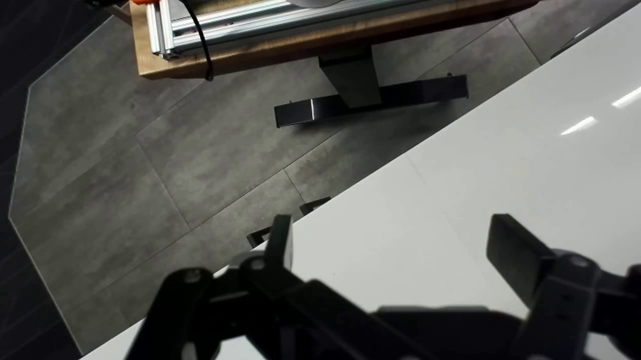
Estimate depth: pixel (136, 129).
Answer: 149.2 centimetres
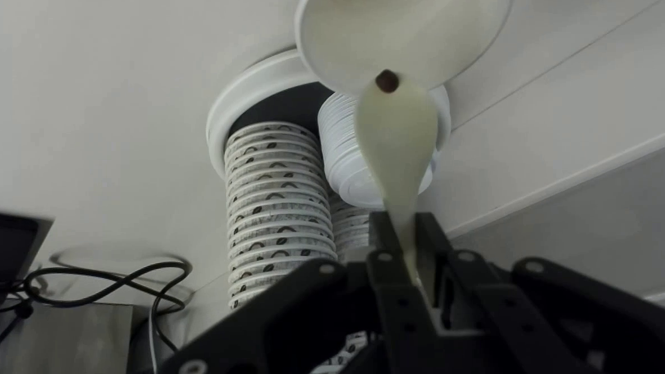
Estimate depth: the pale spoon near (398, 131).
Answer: 18.4 centimetres
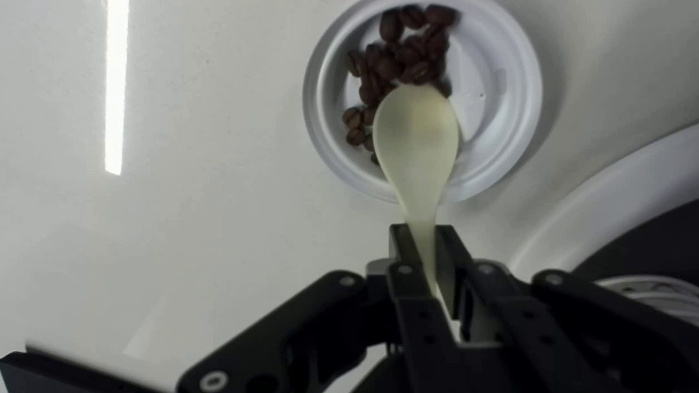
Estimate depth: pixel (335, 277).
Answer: 12.0 centimetres
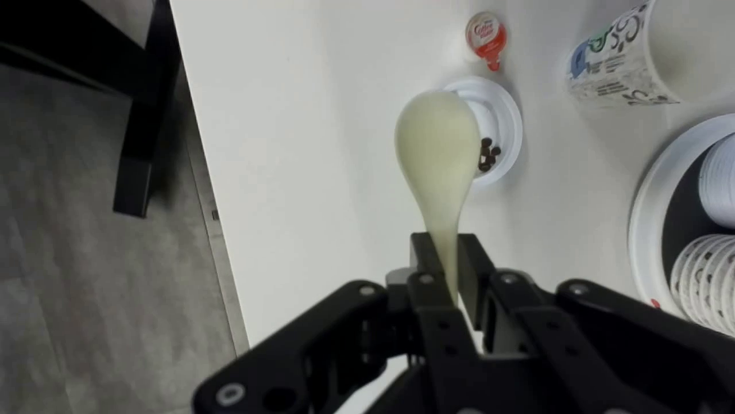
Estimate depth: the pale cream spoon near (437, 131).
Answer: 17.3 centimetres
